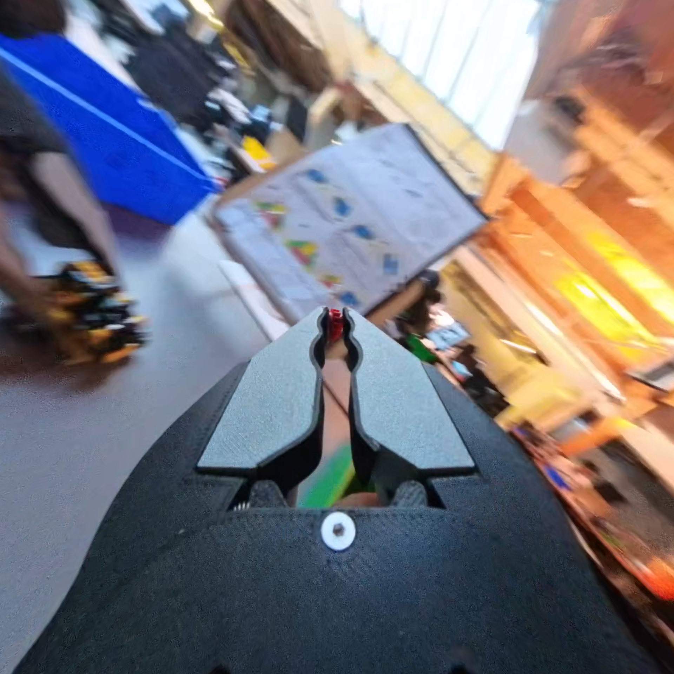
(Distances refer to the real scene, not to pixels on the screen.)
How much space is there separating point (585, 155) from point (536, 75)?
0.792 meters

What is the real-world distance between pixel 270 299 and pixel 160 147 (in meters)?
0.357

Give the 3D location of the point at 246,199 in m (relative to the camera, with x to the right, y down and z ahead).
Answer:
(-0.151, -0.228, 0.471)

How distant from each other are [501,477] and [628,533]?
20.794 ft

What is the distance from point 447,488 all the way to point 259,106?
20.652 ft

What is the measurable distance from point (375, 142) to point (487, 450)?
63.8 centimetres

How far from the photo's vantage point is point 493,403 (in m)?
2.406

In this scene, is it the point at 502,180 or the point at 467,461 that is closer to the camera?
the point at 467,461

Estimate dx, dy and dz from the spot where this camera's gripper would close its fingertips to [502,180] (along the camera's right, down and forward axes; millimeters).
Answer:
(2386, -2250, 3931)

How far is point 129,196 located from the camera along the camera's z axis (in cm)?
39.7

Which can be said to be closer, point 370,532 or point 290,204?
point 370,532

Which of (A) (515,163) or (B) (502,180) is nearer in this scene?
(A) (515,163)

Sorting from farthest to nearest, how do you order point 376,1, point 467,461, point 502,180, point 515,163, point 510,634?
1. point 376,1
2. point 502,180
3. point 515,163
4. point 467,461
5. point 510,634

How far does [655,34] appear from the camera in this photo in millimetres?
2062

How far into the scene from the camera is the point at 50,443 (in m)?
0.179

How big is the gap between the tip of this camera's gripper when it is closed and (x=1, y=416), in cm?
21.1

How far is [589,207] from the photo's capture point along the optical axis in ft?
11.974

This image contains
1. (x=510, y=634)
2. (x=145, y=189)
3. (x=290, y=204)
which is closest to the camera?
(x=510, y=634)

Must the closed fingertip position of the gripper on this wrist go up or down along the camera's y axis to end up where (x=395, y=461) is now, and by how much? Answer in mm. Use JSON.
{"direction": "down", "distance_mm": 43}

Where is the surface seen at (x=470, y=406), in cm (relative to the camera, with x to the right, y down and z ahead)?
(3.8, 2.0, 8.0)

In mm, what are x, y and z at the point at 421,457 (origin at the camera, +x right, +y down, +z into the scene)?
(20, 28, 66)

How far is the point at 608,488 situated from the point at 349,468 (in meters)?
4.850

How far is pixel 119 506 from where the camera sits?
5.7cm

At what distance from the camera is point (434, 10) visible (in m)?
4.556

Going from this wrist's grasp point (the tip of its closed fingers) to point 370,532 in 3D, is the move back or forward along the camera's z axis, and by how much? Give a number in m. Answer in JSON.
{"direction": "back", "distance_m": 0.103}

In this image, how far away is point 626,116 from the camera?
2.457m

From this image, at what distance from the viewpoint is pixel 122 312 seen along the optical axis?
0.737 ft
